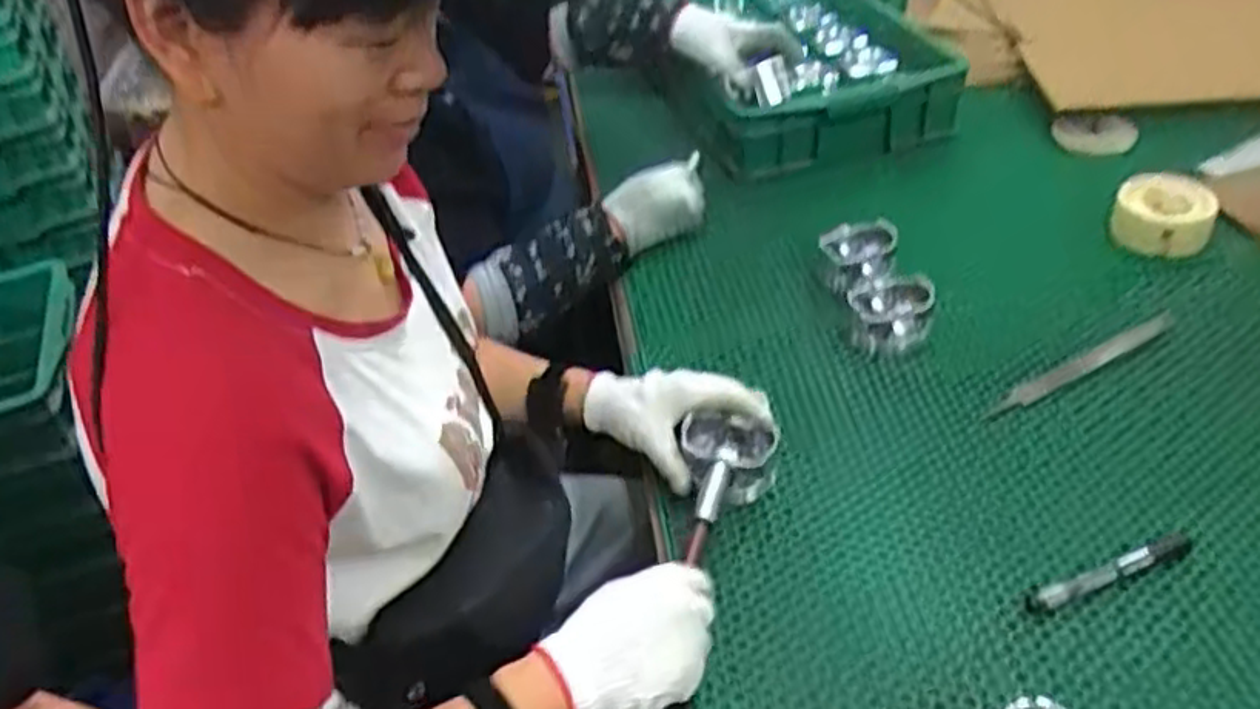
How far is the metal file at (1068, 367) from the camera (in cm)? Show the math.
Opposite edges: (987, 413), (1174, 319)
Actual size across the line of sight ≈ 19.8 cm
Size in the image = sqrt((1174 - 987)^2 + (413 - 319)^2) = 209 px
Focal length ≈ 940 px
Depth = focal length * actual size / size in the image = 940 * 19.8 / 209 = 89.1 cm
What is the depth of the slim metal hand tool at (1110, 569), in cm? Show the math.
Opposite edges: (1026, 607), (1191, 539)
Actual size across the line of sight ≈ 13.4 cm
Size in the image = sqrt((1191 - 1026)^2 + (607 - 539)^2) = 178 px
Depth = focal length * actual size / size in the image = 940 * 13.4 / 178 = 70.8 cm
